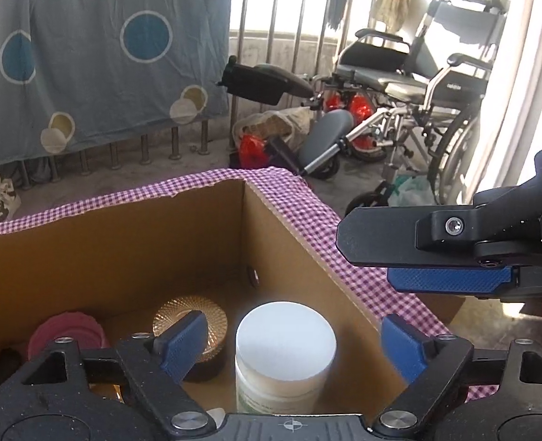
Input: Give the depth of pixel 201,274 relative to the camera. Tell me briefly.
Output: Close to 311 millimetres.
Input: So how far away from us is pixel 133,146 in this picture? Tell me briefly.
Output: Close to 1455 millimetres.
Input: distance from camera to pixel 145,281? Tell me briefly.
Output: Estimated at 286 millimetres.
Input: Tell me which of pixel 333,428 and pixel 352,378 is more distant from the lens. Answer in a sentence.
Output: Pixel 352,378 is farther.
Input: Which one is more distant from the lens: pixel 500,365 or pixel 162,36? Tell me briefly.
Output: Looks like pixel 162,36.
